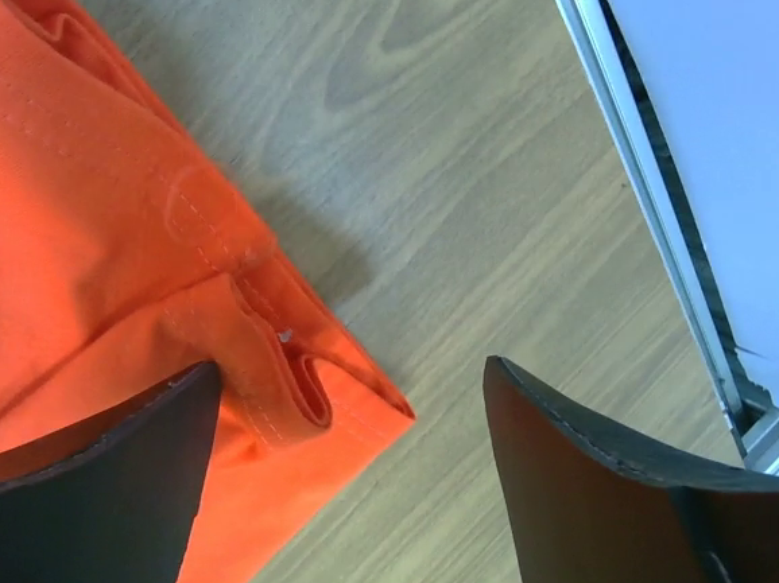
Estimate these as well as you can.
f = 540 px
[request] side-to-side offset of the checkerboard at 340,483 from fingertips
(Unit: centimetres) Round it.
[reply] I can't answer that: there isn't a checkerboard in the photo.
[request] To grab the metal rail at 663,205, do I steer left or right?
[reply] The metal rail at 663,205 lies to the gripper's right.
